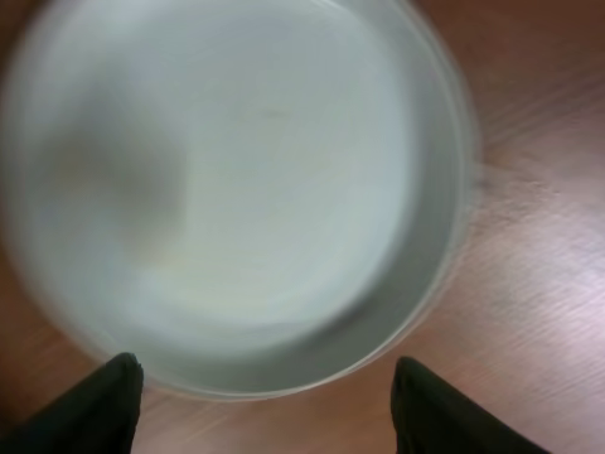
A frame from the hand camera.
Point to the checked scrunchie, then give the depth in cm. checked scrunchie not found
Guess how far the surface at (x=417, y=64) is from the lens. No need to be exact. 17 centimetres
